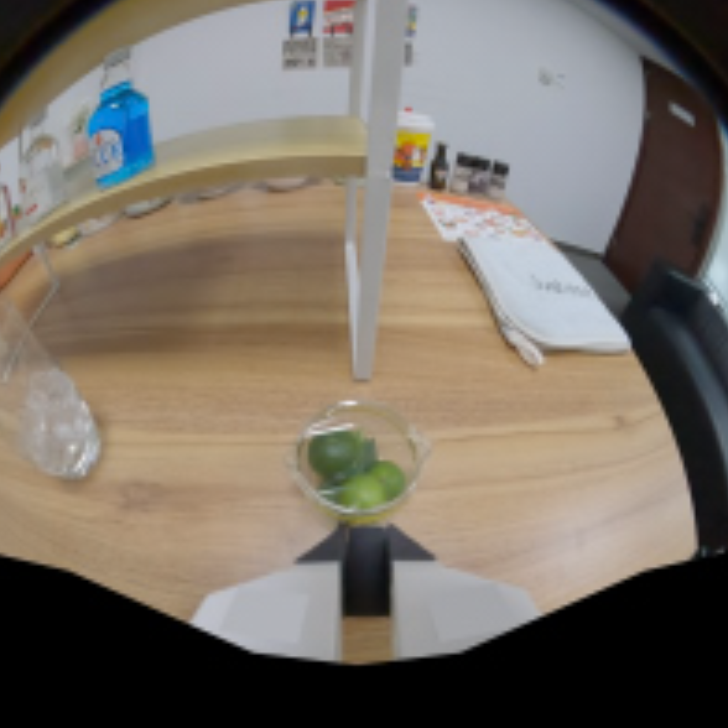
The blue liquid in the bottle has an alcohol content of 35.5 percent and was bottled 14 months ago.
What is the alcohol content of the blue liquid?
Its alcohol content is 35.5 percent.
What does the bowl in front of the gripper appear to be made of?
Clear glass or plastic
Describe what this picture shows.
A gripper faces a wood-grain table holding a clear bowl of green fruit, a glass of ice and a folded white cloth, with a blue bottle on a raised shelf and a dark door in the background.
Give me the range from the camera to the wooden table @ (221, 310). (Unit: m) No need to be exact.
0.28
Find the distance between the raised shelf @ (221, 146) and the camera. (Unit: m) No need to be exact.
0.14
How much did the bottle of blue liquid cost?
The photo doesn't show a price for it, so I can't tell.
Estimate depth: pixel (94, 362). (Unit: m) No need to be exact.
0.23
